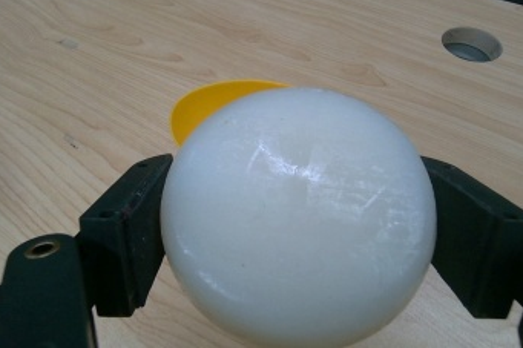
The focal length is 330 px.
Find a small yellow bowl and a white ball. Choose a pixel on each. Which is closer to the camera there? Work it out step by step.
Small yellow bowl: at (213, 95), depth ≈ 19.5 cm
White ball: at (299, 209), depth ≈ 7.2 cm
Comparison: 7.2 < 19.5
Answer: white ball
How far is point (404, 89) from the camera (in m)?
0.265
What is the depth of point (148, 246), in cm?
7.9
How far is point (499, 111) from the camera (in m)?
0.250
